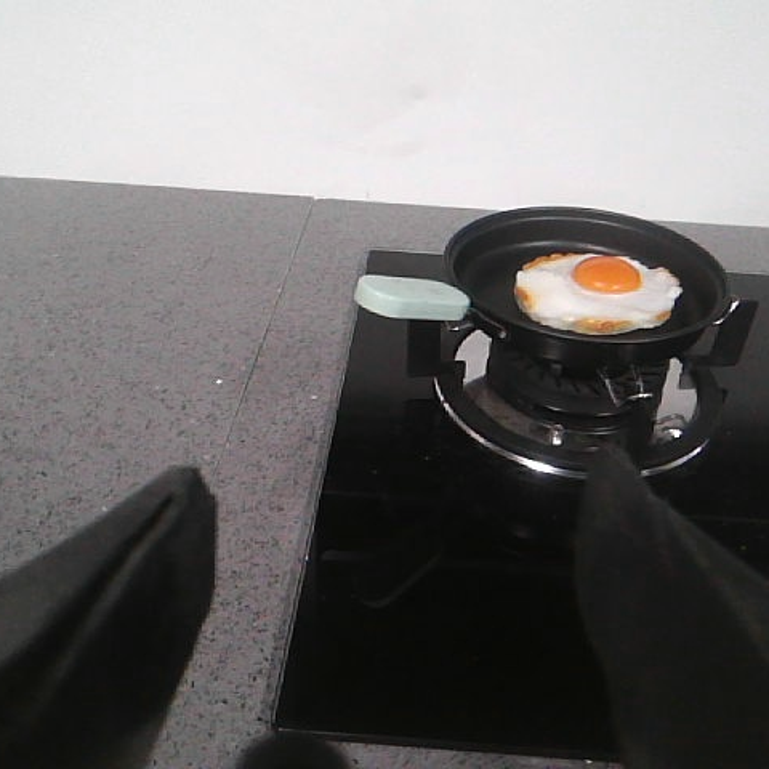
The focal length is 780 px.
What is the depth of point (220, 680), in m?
0.336
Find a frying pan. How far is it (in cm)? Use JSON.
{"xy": [484, 255], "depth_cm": 50.5}
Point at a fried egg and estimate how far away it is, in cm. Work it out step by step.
Pixel: (569, 292)
Edges: (515, 293), (680, 293)
Size in pixels = 680 - 515 = 165 px
True size ≈ 9.9 cm
Depth = focal length * true size / size in pixels = 780 * 9.9 / 165 = 46.8 cm
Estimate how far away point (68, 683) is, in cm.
7.4
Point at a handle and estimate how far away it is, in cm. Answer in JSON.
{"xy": [385, 295], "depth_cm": 36.6}
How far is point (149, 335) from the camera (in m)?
0.541
